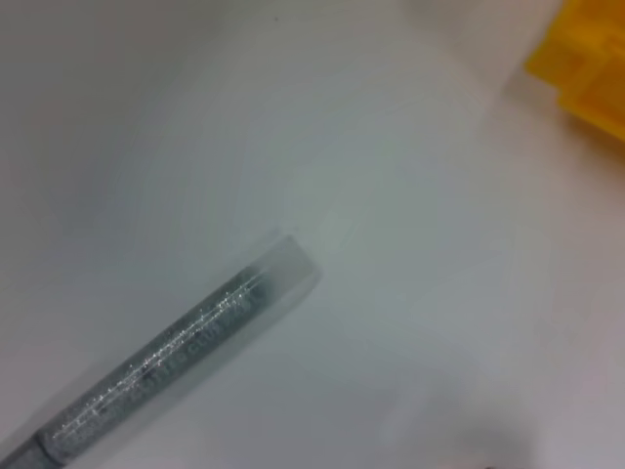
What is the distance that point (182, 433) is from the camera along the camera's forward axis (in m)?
0.192

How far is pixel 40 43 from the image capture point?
209 mm

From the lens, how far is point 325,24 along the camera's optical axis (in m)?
0.213

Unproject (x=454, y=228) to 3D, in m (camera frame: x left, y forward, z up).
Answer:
(-0.047, 0.204, 0.003)

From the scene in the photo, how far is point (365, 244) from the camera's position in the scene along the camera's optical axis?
202 millimetres

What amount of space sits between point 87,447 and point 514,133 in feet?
0.578

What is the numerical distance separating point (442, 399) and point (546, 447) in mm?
37

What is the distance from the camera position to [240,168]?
0.672ft

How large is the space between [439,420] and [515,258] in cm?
6.0

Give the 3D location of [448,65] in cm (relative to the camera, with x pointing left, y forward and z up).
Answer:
(-4.6, 21.3, 6.1)

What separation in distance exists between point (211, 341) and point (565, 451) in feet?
0.397

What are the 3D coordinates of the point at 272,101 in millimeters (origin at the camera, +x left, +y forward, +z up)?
(16, 209, 48)

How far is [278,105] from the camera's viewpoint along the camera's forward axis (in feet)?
0.684

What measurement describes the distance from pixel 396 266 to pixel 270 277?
4.3 centimetres

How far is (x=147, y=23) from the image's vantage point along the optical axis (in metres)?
0.211

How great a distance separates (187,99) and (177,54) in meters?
0.017

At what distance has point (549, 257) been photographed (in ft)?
0.669

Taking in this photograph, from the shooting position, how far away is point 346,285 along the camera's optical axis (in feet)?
0.656
